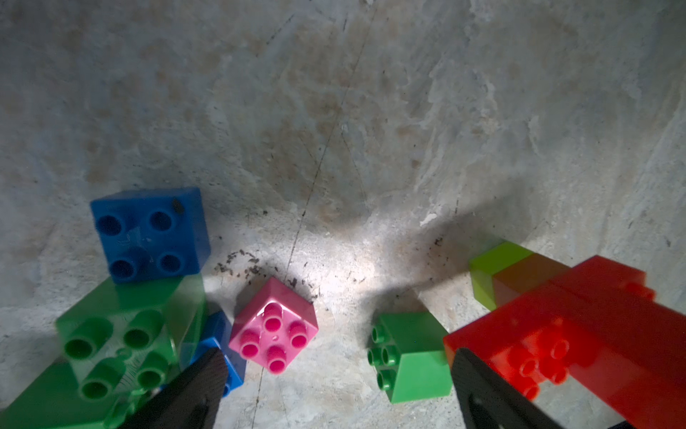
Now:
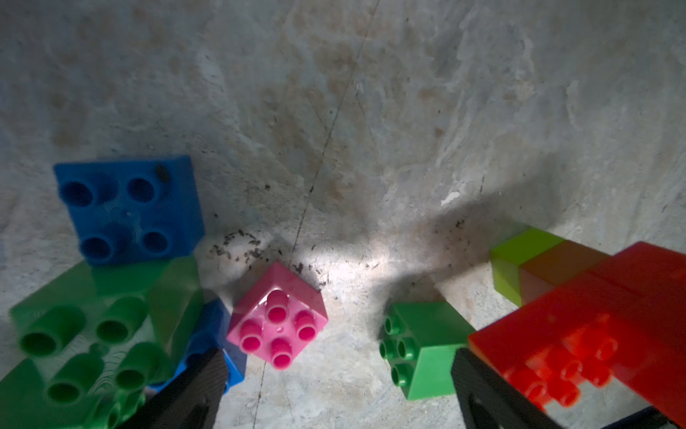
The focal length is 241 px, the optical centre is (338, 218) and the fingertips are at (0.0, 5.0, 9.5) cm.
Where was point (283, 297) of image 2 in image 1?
[278, 309]
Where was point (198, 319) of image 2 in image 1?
[203, 328]
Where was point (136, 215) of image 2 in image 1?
[155, 241]
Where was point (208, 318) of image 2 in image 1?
[212, 328]
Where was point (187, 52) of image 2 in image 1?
[199, 104]
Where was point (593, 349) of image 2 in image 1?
[548, 348]
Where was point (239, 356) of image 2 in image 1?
[239, 363]
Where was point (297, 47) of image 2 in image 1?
[290, 97]
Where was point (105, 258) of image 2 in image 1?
[129, 277]
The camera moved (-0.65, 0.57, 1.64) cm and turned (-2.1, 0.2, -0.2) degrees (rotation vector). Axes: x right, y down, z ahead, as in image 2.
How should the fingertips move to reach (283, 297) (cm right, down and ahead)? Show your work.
Match in image 1: (278, 309)
Lens distortion: small
With the camera's turn undone = (278, 309) rotated by (2.1, -0.2, 0.2) degrees = (278, 299)
Parallax in x = 278 - 283 = -5 px, too small to triangulate
Depth by eye ≈ 10.4 cm
Right of the camera ≈ -2.4 cm
Down from the camera ≈ 3.2 cm
From the fingertips = (right, down, depth) - fingertips = (-2.4, 3.2, 10.4) - (0.0, 5.0, 9.5) = (-2.4, -1.8, 0.9) cm
Between the fingers? no
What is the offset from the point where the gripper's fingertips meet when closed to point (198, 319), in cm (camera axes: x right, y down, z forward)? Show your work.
Match in image 1: (203, 328)
Lens distortion: small
With the camera's turn undone = (203, 328) rotated by (2.1, -0.2, 0.2) degrees = (204, 317)
Parallax in x = 204 - 198 = 6 px, too small to triangulate
Depth by eye ≈ 10.6 cm
Right of the camera ≈ -6.2 cm
Down from the camera ≈ 4.1 cm
From the fingertips = (right, down, depth) - fingertips = (-6.2, 4.1, 10.6) - (0.0, 5.0, 9.5) = (-6.2, -0.9, 1.1) cm
Between the fingers? no
